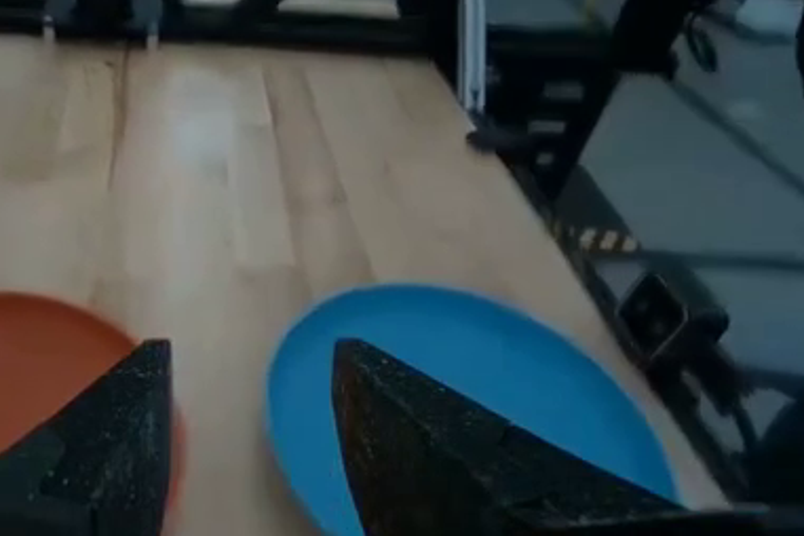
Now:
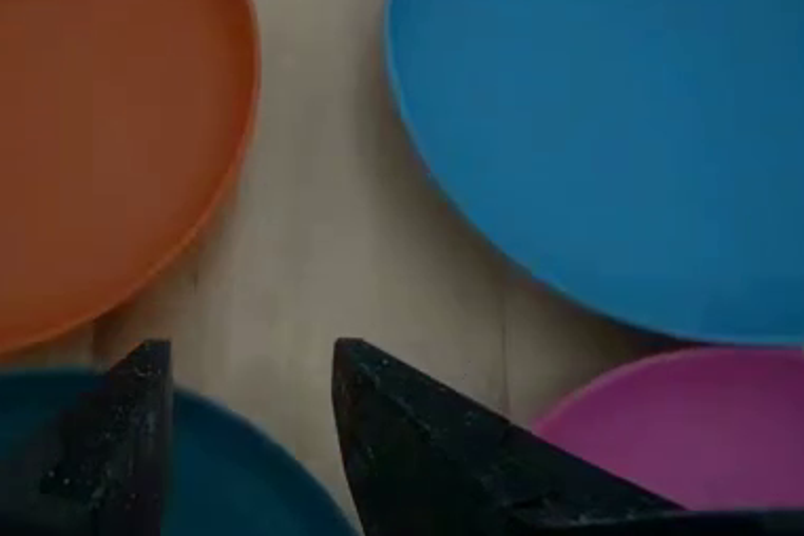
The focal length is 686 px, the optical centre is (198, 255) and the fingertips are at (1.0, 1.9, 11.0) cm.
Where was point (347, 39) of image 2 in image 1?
[239, 421]
